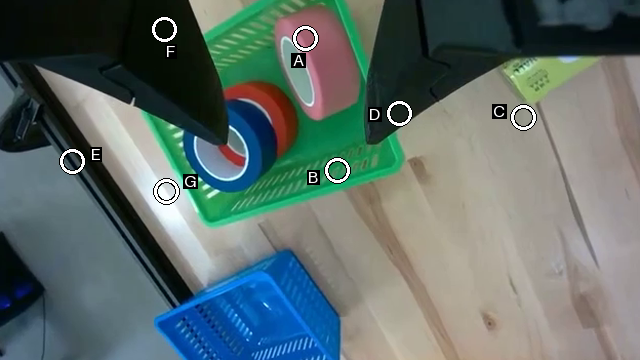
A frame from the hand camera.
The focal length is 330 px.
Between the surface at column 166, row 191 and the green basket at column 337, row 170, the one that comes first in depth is the green basket at column 337, row 170.
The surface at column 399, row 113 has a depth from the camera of 8.1 cm.
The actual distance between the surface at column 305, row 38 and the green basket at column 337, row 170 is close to 8.2 cm.
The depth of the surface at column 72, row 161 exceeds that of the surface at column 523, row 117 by 11.4 cm.
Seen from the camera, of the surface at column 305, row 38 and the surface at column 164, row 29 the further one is the surface at column 305, row 38.
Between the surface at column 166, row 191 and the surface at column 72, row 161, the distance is 9.8 cm.
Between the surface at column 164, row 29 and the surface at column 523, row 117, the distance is 21.1 cm.
